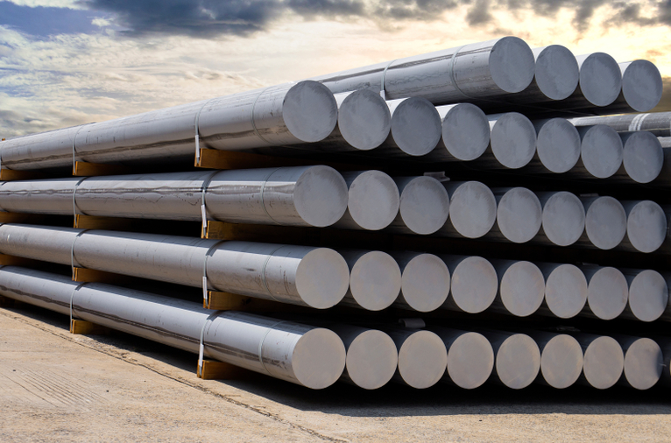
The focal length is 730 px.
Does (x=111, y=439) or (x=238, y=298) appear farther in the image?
(x=238, y=298)

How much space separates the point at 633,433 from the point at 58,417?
3.68 m

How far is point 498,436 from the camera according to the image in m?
4.50

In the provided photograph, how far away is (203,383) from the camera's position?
572cm

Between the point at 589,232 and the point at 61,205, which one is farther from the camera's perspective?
the point at 61,205

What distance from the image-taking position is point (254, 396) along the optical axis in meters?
5.34

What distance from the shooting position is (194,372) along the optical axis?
20.5ft

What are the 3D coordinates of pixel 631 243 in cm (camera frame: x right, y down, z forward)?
(238, 18, 582)

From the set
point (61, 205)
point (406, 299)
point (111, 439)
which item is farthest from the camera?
point (61, 205)

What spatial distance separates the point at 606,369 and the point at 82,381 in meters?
4.05

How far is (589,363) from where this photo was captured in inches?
226

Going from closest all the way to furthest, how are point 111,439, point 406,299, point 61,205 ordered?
point 111,439 → point 406,299 → point 61,205

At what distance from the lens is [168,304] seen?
656 centimetres

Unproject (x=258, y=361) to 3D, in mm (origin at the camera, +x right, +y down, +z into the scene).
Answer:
(-531, 971, 5149)

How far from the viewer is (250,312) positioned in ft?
19.0

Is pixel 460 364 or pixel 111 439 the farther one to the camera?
pixel 460 364

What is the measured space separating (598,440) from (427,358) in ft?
4.08

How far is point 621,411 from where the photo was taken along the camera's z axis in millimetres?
5592

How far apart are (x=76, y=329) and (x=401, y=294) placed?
4.66 meters

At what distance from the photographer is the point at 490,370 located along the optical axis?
5.37 metres

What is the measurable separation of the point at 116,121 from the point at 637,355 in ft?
17.5

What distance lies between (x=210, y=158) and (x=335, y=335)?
6.10ft

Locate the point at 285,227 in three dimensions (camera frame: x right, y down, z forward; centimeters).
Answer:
(-40, 4, 582)
